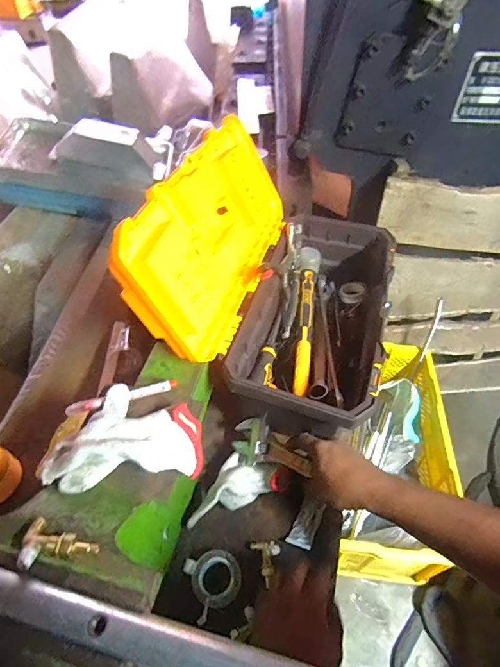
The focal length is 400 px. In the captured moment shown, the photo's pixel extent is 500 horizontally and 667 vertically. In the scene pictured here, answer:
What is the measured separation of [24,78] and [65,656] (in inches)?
107.84

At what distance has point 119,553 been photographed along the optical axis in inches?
13.29

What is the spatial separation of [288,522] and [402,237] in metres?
0.887

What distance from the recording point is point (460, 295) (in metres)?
1.299

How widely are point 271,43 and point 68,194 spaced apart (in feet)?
5.819

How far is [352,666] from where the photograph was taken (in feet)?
3.336

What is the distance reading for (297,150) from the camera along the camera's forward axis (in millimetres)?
1001

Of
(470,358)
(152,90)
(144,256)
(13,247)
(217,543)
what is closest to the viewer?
(144,256)

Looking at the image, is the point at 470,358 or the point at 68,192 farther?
the point at 470,358

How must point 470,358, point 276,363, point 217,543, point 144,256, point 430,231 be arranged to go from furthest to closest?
point 470,358 > point 430,231 > point 276,363 > point 217,543 > point 144,256

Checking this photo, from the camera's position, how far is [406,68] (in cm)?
88.5

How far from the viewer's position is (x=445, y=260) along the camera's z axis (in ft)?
3.972

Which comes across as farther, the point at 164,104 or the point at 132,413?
the point at 164,104

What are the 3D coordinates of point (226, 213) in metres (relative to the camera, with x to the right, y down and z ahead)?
(-0.039, -0.200, 0.660)

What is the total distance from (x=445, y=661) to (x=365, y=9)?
155.7cm

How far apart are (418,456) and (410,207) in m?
0.764

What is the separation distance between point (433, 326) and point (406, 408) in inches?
11.85

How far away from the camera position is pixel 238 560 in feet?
1.738

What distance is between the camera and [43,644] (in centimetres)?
29.3

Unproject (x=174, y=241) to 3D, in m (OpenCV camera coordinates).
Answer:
(-0.098, -0.119, 0.511)

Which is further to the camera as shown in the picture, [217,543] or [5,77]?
[5,77]

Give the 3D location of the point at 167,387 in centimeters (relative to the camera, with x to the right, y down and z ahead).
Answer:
(-10.4, 6.8, 50.0)

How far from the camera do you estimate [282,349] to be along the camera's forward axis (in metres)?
0.741
